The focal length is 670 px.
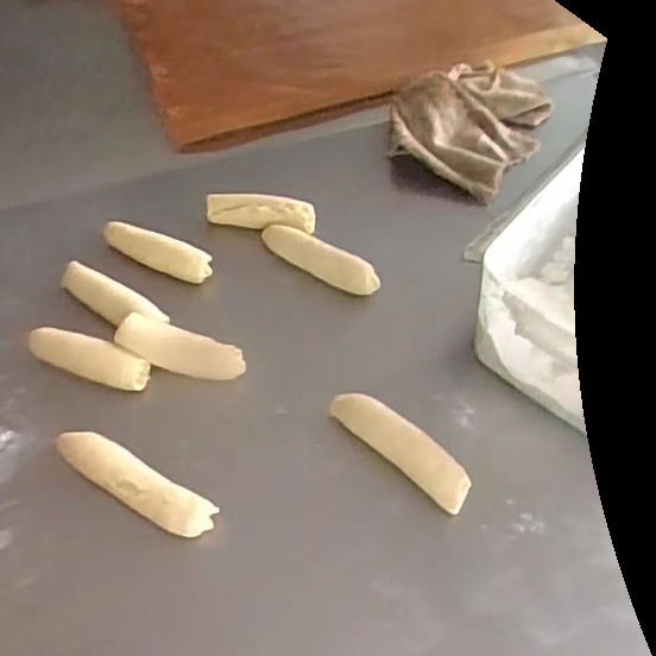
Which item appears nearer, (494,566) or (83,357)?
(494,566)

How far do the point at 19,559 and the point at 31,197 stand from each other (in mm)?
441

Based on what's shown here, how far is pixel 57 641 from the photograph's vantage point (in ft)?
1.462

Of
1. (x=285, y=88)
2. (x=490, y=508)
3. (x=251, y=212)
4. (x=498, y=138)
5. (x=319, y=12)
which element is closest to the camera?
(x=490, y=508)

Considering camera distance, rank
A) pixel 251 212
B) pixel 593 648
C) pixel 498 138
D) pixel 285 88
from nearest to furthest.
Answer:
1. pixel 593 648
2. pixel 251 212
3. pixel 498 138
4. pixel 285 88

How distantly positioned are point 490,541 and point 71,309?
1.345ft

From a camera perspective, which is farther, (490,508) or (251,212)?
(251,212)

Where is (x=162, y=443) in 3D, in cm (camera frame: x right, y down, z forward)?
(-13.1, 9.1, 52.4)

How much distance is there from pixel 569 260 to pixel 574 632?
13.19 inches

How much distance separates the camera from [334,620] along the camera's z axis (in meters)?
0.445

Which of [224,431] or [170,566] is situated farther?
[224,431]

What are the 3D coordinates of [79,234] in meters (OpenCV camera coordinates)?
(-0.260, -0.098, 0.696)

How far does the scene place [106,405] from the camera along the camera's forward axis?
552mm

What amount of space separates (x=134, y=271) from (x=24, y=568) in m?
0.280

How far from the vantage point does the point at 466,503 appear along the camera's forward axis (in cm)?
48.7

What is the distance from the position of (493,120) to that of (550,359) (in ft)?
1.204

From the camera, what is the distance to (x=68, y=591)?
18.38 inches

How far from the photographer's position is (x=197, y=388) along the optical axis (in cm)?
57.0

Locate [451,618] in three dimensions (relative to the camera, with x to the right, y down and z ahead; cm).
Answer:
(8.1, 19.1, 43.8)

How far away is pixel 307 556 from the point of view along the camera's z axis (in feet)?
1.538

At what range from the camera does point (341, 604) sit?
45.0 centimetres

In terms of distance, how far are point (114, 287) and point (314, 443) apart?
9.23 inches

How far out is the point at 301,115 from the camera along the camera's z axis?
0.808m
